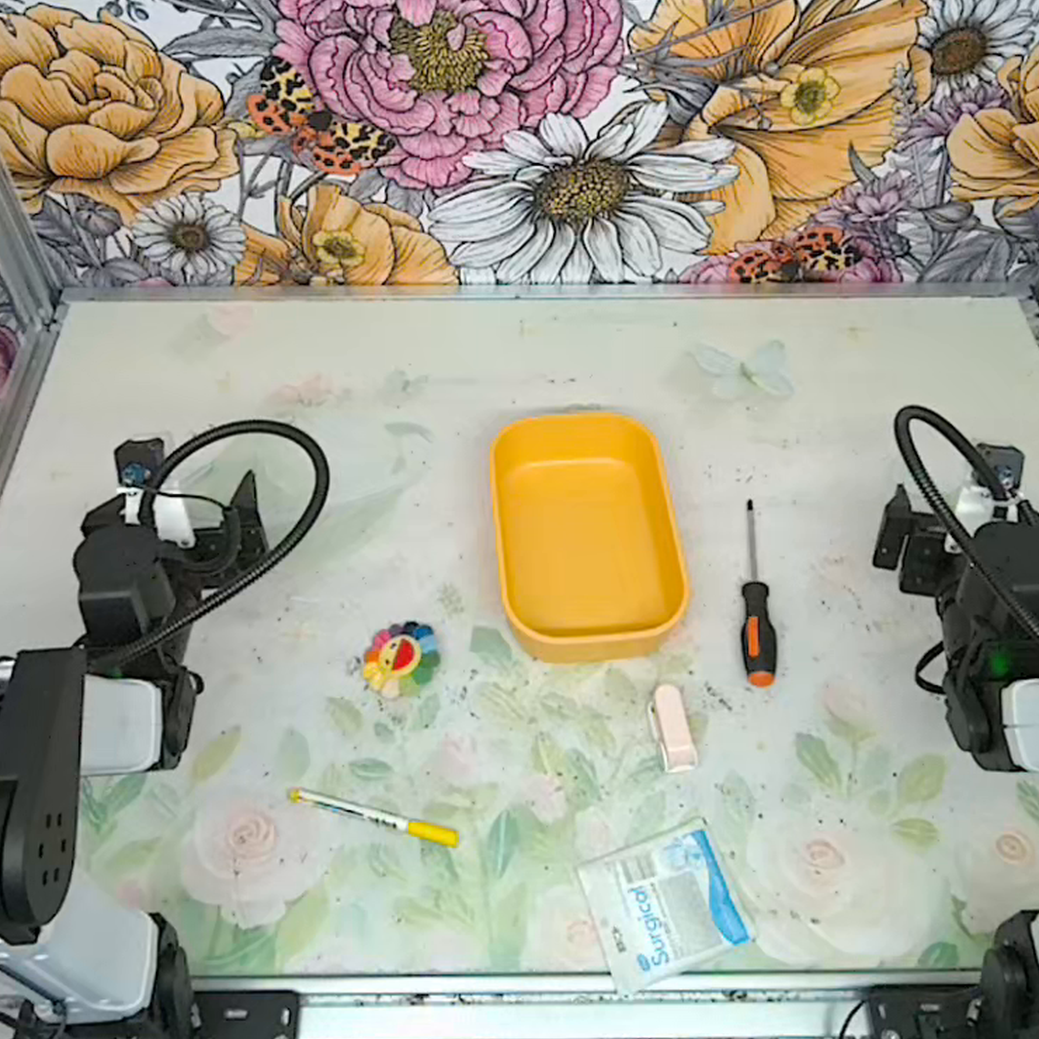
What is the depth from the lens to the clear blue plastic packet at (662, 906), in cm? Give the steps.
Edge pixels: (594, 931), (729, 881)
Actual size ≈ 11.0 cm
Apparent size = √((729 − 594)² + (931 − 881)²) = 144 px
Focal length ≈ 1070 px
Depth = focal length × actual size / apparent size = 1070 × 11.0 / 144 = 81.7 cm
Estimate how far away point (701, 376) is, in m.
1.176
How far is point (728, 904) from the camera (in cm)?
81.2
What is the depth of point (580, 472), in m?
1.066
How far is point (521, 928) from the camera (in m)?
0.810
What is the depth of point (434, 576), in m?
0.999
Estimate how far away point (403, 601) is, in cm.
98.4
